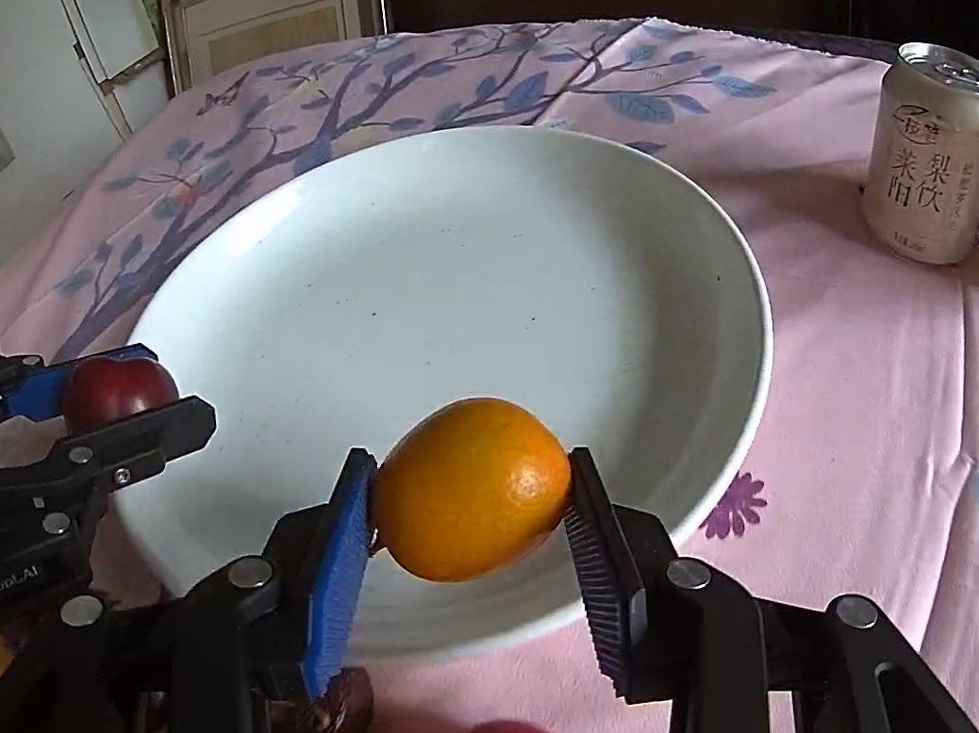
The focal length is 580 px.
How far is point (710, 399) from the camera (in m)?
0.17
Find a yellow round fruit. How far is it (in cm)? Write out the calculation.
Location: (475, 485)
Edge pixels: (396, 560), (542, 424)
Span in pixels = sqrt((542 - 396)^2 + (560 - 424)^2) = 200 px
Physical span ≈ 3.7 cm
Depth = focal length * physical span / span in pixels = 580 * 3.7 / 200 = 10.7 cm
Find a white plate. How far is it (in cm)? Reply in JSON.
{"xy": [559, 273], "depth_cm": 24.6}
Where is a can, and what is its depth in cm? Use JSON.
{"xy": [941, 124], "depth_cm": 16.6}
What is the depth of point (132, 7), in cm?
115.2
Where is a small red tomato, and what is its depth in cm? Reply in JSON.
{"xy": [103, 388], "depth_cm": 15.0}
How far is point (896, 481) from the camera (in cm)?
15.1
